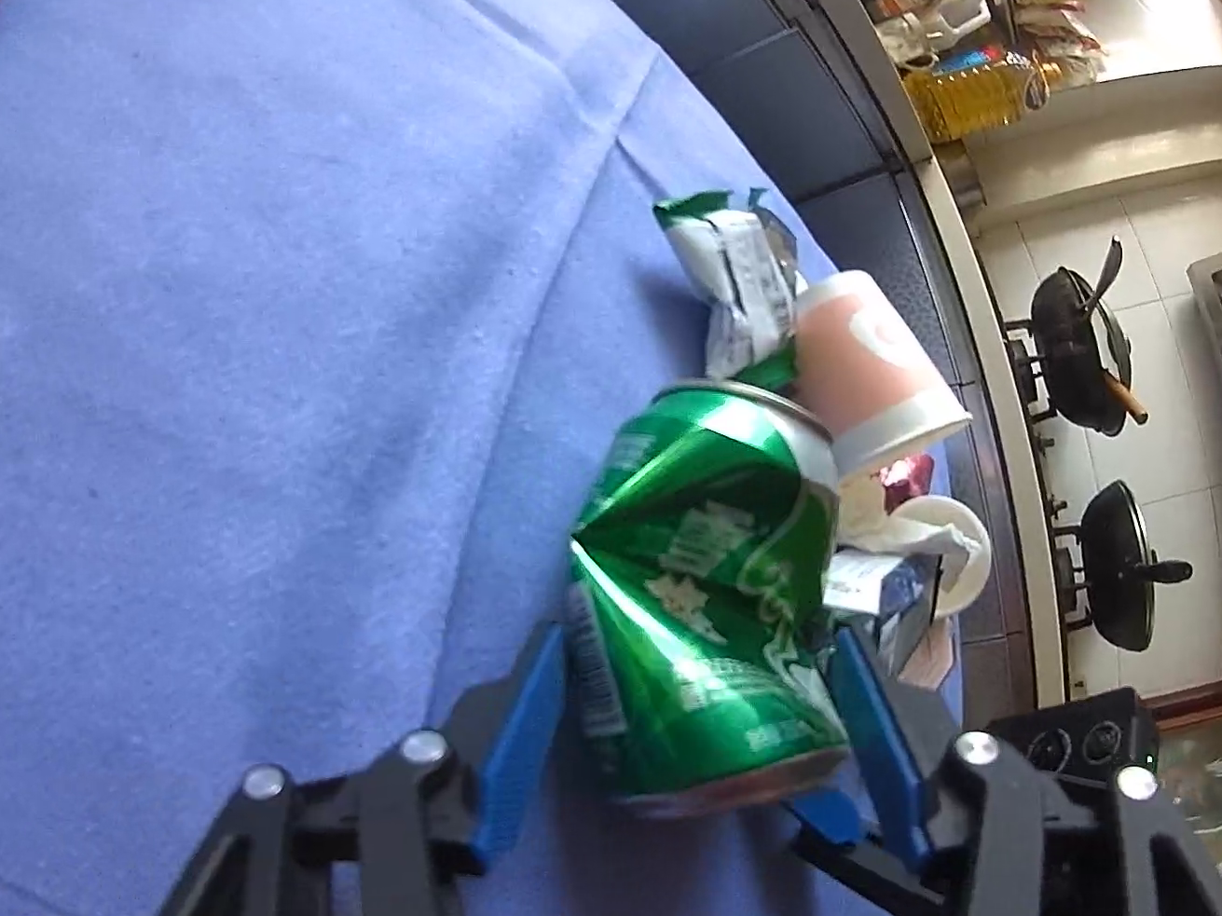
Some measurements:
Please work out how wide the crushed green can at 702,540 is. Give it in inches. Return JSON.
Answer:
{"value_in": 2.3}
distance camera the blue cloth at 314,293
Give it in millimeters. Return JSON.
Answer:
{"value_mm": 91}
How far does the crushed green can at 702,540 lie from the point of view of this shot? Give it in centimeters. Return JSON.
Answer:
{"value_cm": 12.6}
